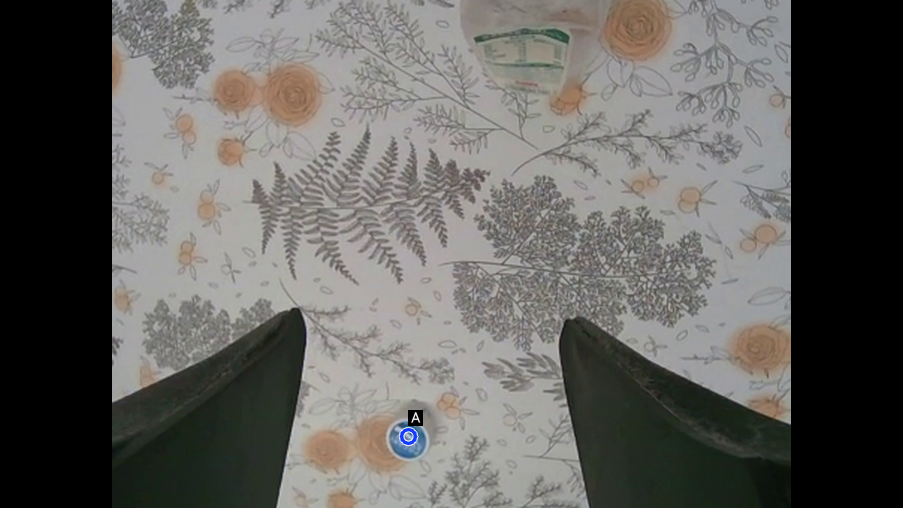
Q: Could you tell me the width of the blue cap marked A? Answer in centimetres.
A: 2.7 centimeters
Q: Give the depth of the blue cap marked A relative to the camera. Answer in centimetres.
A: 37.3 centimeters
